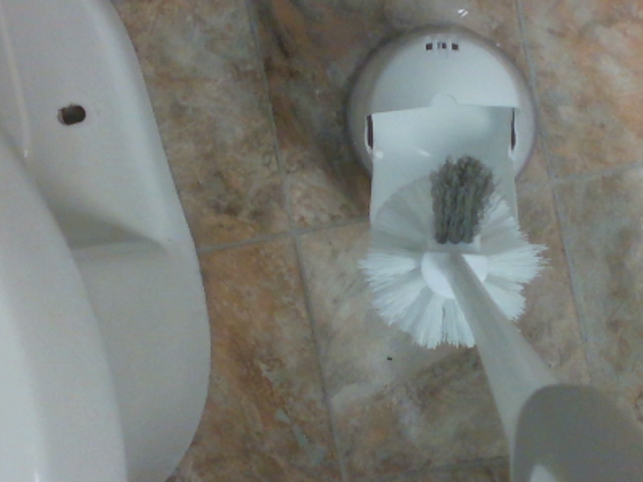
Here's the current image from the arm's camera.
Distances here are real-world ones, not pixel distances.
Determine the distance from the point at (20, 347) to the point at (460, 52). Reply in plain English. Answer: The distance is about 28.9 centimeters.
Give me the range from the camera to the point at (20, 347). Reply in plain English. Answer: 36.4 centimeters from the camera.
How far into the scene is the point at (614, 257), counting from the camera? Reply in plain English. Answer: Somewhere near 68.6 centimeters.
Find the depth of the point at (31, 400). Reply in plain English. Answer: Roughly 36.5 centimeters.
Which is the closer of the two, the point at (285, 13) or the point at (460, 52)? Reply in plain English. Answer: The closer one is the point at (460, 52).
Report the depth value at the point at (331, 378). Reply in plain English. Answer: Around 71.8 centimeters.
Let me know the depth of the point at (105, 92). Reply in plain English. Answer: About 70.0 centimeters from the camera.
